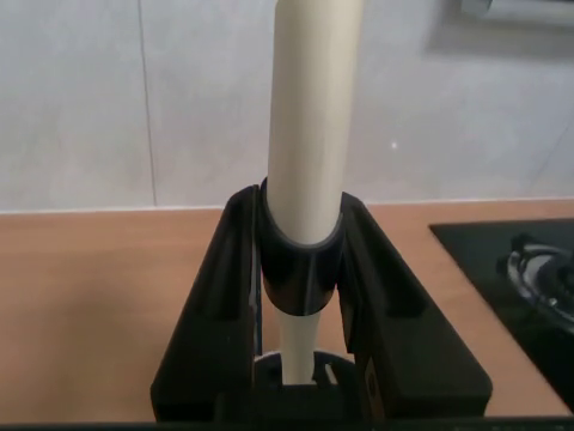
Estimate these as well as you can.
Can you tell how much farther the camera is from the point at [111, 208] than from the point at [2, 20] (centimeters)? ~21.4 centimetres
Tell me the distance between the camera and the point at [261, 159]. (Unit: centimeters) ~69.5 centimetres
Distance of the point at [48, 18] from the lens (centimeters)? ~47.6 centimetres
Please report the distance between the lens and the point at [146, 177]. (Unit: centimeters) ~67.3 centimetres
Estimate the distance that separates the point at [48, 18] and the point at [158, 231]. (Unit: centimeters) ~32.7 centimetres
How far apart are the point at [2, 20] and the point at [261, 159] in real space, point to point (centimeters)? ~41.6 centimetres
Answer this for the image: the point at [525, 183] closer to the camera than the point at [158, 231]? nope
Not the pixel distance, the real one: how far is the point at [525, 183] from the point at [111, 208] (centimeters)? ~82.1 centimetres
